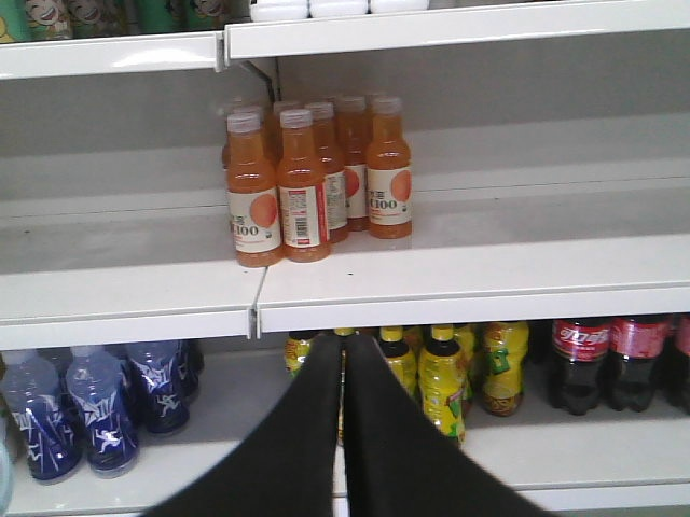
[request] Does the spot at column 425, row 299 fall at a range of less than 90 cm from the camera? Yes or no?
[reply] Yes
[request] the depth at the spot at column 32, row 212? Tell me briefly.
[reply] Looks like 92.0 cm.
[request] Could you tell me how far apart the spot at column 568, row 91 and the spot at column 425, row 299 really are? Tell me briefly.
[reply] It's about 47.8 cm.
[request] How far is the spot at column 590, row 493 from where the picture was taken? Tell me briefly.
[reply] Close to 70.7 cm.
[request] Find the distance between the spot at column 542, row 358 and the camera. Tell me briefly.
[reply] 91.0 cm or so.
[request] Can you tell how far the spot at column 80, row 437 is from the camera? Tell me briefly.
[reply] About 80.0 cm from the camera.
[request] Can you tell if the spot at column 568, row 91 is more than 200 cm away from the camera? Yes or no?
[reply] No
